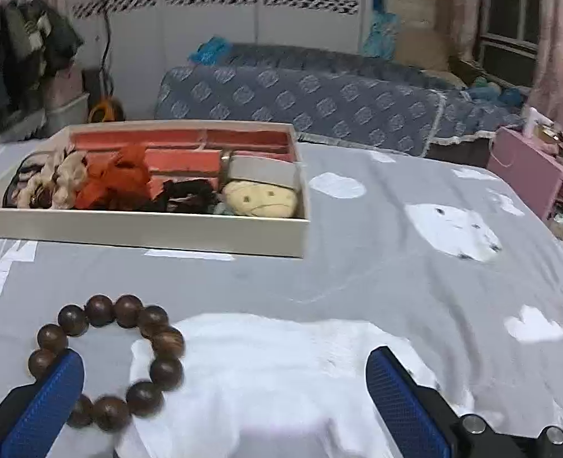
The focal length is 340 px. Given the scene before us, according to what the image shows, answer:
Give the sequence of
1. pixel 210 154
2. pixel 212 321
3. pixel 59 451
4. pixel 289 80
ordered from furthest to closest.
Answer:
pixel 289 80
pixel 210 154
pixel 212 321
pixel 59 451

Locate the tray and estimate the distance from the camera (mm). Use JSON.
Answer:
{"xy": [138, 229], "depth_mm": 252}

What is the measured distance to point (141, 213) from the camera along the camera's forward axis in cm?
24.5

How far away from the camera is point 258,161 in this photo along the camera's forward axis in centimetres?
28.0

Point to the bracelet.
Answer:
[109,359]

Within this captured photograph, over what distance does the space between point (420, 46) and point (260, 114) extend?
260.2 cm

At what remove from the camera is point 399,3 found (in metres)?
2.840

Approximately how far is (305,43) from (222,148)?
3111 millimetres

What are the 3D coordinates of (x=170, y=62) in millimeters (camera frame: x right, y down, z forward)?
(-1023, -1670, 3002)

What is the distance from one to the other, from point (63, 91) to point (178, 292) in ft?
9.604

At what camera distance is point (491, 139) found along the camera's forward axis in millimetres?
1520

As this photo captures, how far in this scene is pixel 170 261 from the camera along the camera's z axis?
253 mm

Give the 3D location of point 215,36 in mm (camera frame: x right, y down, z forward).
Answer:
(-560, -1867, 2921)

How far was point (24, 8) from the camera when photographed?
1.444m

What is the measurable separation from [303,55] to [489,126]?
6.301ft

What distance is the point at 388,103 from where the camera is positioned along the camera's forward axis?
1.433m

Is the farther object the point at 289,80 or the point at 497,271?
the point at 289,80

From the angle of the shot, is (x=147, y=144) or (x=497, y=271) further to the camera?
(x=147, y=144)

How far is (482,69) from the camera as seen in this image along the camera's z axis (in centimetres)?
260.2
